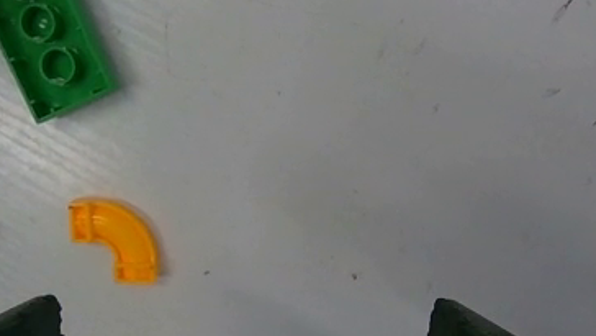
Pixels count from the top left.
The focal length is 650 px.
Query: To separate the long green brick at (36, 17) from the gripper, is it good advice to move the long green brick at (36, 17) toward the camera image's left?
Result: yes
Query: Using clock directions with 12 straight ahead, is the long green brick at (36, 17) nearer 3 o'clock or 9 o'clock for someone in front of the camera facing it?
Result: 3 o'clock
